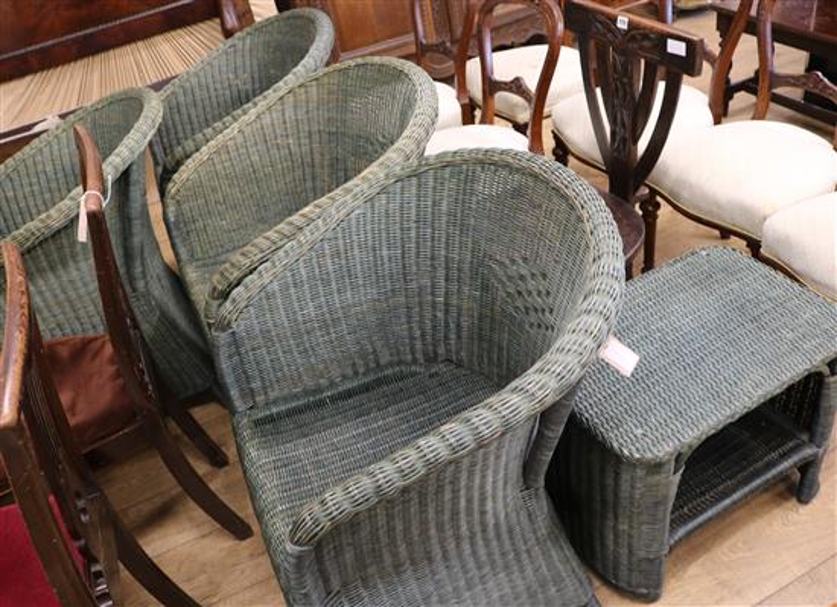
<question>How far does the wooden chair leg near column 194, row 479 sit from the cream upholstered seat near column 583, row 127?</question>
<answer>I'd say 3.9 ft.</answer>
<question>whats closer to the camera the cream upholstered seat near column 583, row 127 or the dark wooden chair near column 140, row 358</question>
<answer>The nearer one is the dark wooden chair.</answer>
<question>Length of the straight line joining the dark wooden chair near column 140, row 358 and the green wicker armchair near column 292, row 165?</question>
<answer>It's about 1.9 ft.</answer>
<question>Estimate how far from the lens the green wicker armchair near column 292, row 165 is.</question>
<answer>About 7.9 ft from the camera.</answer>
